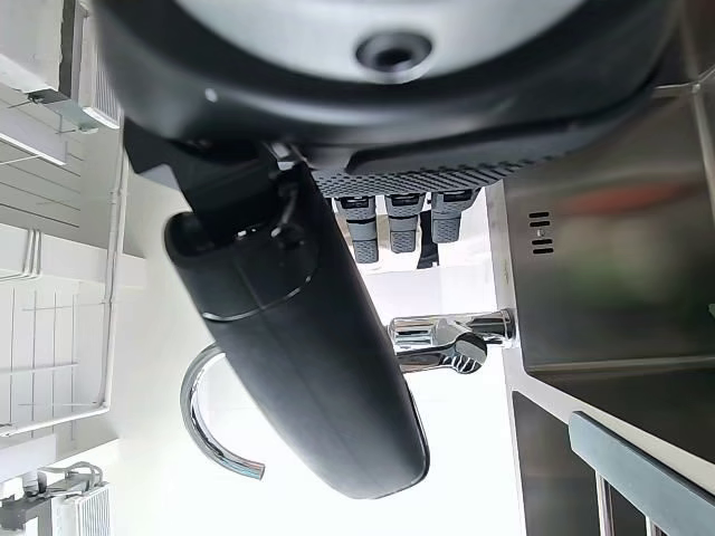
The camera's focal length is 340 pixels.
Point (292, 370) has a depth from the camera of 7.1 cm.
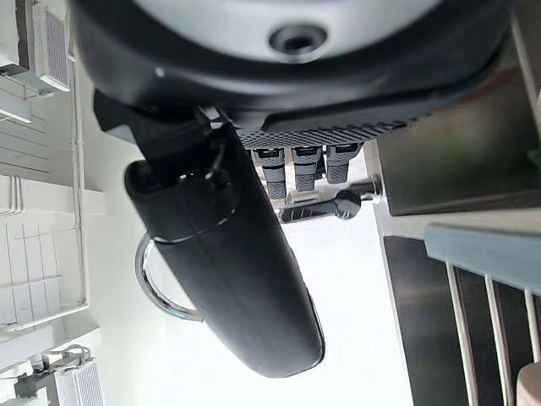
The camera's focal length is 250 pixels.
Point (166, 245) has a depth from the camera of 6.7 cm.
